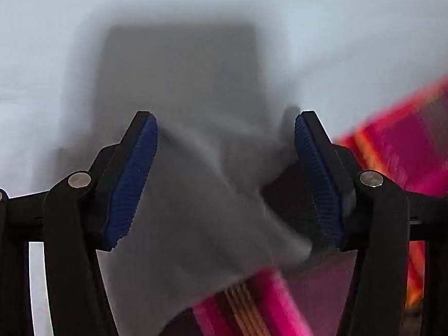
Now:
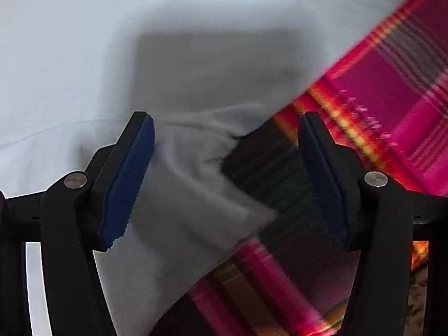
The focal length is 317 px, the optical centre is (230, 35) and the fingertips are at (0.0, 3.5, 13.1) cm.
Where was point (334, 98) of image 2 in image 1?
[373, 144]
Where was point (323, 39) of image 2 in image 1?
[367, 90]
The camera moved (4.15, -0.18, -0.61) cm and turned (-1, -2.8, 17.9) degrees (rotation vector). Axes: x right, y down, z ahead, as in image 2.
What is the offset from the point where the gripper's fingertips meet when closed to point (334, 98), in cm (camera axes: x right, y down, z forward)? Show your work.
In image 1: (373, 144)
Lens distortion: too large to triangulate
Depth ≈ 13.9 cm
Right of the camera ≈ 4.8 cm
Down from the camera ≈ 2.9 cm
Offset = (right, down, depth) − fingertips = (4.8, 2.9, 13.9) − (0.0, 3.5, 13.1) = (4.8, -0.6, 0.8) cm
Between the fingers? maybe
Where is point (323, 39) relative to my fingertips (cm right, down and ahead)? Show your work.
In image 1: (367, 90)
Lens distortion: too large to triangulate
Depth ≈ 15.6 cm
Right of the camera = (x − centre x) × depth ÷ focal length = (323 − 230) × 15.6 ÷ 317 = 4.6 cm
Down from the camera = (y − centre y) × depth ÷ focal length = (39 − 35) × 15.6 ÷ 317 = 0.2 cm
Offset = (right, down, depth) − fingertips = (4.6, 0.2, 15.6) − (0.0, 3.5, 13.1) = (4.6, -3.3, 2.5) cm
Between the fingers? no
